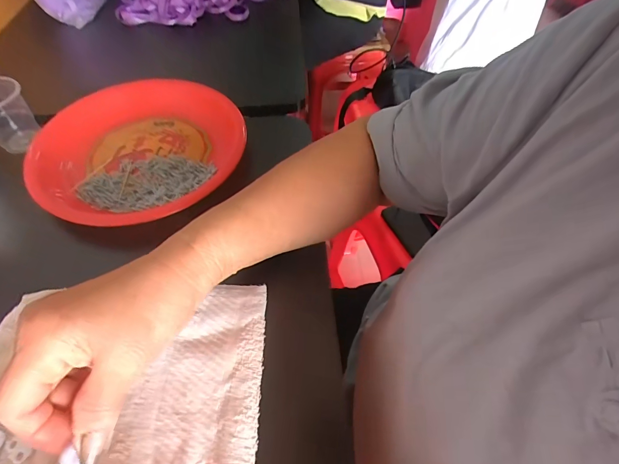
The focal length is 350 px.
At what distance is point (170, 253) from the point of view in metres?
0.217

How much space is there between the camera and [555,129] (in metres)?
0.193

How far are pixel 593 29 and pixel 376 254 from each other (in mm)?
578

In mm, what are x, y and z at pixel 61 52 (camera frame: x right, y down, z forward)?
(-445, -322, 630)

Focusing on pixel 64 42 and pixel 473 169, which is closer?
pixel 473 169

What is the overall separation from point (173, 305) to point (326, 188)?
16.3 cm

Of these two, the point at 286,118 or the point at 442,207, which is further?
the point at 286,118

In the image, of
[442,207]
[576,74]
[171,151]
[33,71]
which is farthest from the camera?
[33,71]

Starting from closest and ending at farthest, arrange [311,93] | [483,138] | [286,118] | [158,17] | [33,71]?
[483,138], [286,118], [158,17], [33,71], [311,93]

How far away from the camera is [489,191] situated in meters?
0.237

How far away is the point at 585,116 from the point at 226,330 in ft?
0.889

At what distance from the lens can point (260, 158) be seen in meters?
0.402

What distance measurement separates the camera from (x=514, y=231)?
0.205m

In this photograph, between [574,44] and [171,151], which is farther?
[171,151]

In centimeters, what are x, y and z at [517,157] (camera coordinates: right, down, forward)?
(12.8, -4.6, 21.5)

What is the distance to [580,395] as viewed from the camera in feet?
0.536

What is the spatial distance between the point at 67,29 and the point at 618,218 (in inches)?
30.57

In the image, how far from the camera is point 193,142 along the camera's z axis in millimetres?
421

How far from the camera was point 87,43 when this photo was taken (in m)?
0.619

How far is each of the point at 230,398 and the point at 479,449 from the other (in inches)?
6.31

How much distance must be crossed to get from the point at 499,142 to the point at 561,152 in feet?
0.130

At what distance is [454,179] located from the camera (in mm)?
259

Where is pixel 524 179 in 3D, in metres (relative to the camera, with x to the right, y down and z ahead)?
(0.129, -0.032, 0.211)
